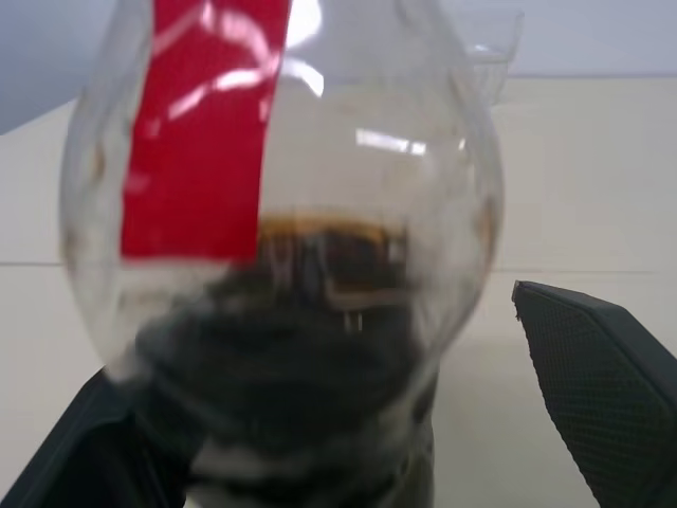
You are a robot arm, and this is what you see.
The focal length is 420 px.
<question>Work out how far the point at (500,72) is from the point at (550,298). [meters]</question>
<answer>0.367 m or so.</answer>
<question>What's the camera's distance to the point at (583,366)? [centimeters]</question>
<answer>Estimated at 7.2 cm.</answer>
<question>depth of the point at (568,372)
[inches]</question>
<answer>Close to 3.0 in.</answer>
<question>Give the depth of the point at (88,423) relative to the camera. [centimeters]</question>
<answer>I'd say 6.2 cm.</answer>
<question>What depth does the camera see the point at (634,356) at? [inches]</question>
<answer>Somewhere near 2.4 in.</answer>
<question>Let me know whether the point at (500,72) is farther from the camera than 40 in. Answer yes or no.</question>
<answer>no</answer>
